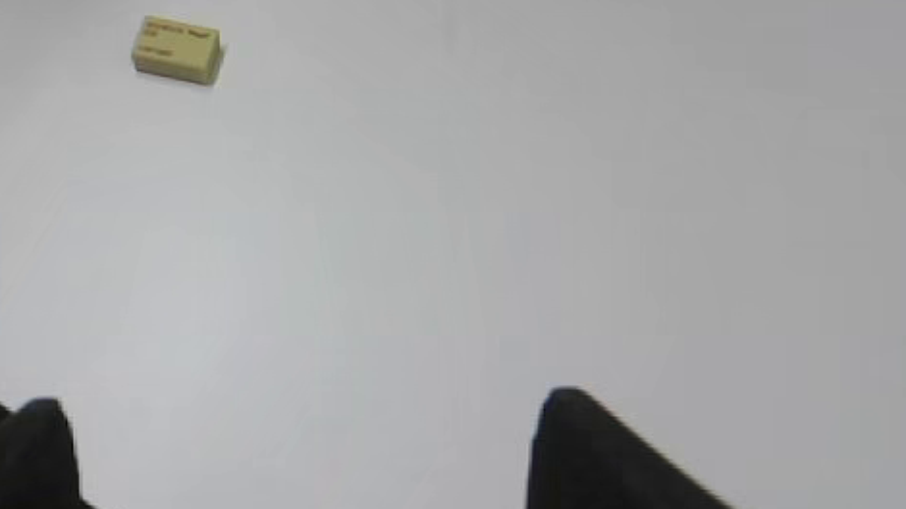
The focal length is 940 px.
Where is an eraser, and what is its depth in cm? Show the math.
Pixel: (170, 49)
Edges: (135, 41), (220, 59)
Span in pixels = sqrt((220 - 135)**2 + (59 - 41)**2) = 87 px
True span ~ 3.5 cm
Depth = focal length * true span / span in pixels = 940 * 3.5 / 87 = 37.8 cm
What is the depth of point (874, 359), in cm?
33.5
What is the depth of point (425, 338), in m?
0.34
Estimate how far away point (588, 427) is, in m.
0.11
